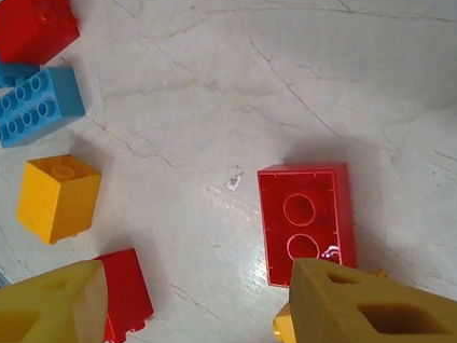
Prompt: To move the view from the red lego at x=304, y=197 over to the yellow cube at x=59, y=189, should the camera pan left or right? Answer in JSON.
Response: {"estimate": "left"}

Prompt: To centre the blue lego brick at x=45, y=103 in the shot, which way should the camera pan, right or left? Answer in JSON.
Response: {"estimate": "left"}

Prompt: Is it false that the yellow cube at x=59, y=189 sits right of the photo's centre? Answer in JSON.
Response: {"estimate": "yes"}

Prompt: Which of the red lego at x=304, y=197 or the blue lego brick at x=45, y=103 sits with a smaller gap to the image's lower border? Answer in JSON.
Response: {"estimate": "the red lego"}

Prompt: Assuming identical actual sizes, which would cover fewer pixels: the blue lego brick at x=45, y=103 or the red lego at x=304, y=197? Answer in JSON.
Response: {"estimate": "the blue lego brick"}

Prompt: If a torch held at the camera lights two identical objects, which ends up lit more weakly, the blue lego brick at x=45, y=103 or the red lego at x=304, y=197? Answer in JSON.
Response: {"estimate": "the blue lego brick"}

